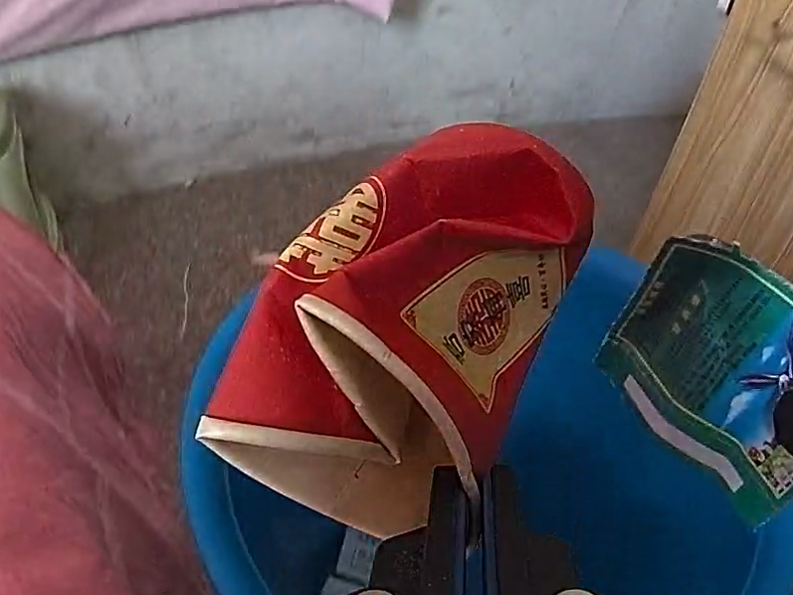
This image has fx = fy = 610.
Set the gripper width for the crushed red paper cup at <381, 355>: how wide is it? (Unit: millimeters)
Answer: Around 53 mm, I'd say.
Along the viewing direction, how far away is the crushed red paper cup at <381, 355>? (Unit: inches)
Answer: Roughly 3.7 in.
